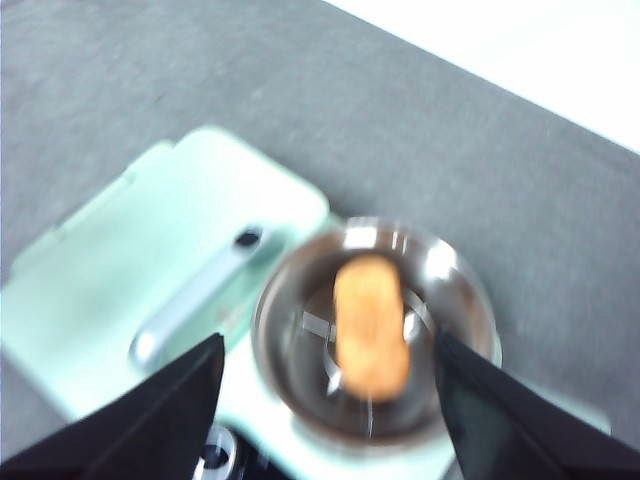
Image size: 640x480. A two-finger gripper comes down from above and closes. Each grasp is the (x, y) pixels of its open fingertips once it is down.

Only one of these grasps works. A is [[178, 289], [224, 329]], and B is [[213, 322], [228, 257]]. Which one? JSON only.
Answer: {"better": "A", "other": "finger_hits_object"}

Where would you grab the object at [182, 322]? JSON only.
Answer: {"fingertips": [[188, 266], [226, 342]]}

